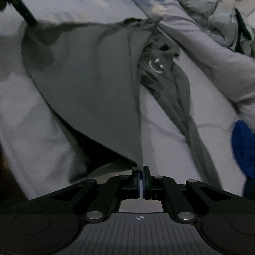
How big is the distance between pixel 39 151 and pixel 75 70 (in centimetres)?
16.2

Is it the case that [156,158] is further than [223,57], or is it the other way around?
[223,57]

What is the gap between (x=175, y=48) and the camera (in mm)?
578

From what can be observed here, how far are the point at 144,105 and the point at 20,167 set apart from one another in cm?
26.8

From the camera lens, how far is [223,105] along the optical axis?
64.9 centimetres

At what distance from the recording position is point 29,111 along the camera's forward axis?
8.20 inches

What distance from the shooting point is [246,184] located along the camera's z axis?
18.70 inches

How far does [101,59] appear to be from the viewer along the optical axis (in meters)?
0.317

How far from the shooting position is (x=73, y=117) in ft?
0.763

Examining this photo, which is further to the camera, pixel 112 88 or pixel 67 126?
pixel 112 88

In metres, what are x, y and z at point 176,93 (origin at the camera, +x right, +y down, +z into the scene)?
(0.128, -0.091, 0.399)

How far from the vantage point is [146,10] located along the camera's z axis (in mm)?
651

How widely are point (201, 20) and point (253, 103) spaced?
0.527m

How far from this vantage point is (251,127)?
0.644m

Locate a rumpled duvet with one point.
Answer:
(235, 76)

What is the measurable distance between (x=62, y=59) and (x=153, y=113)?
0.750ft

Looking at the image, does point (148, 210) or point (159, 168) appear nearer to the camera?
point (148, 210)

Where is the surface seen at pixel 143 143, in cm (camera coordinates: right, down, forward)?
(3.0, 3.0, 29.8)
